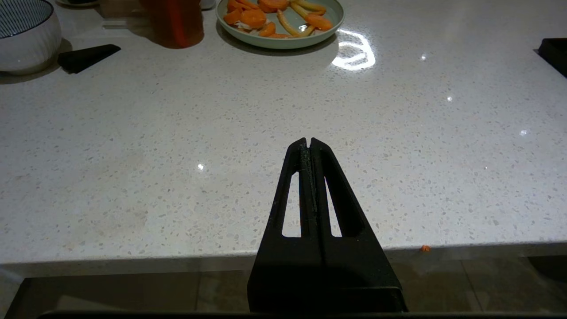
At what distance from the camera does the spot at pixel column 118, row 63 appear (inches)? 15.9 in.
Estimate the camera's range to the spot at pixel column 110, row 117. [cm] 33.7 cm.
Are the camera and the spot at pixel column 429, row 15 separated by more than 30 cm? Yes.
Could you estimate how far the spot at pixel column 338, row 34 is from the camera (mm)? 467 mm.
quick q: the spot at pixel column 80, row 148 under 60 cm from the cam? Yes.
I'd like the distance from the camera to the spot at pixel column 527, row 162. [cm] 31.3 cm.
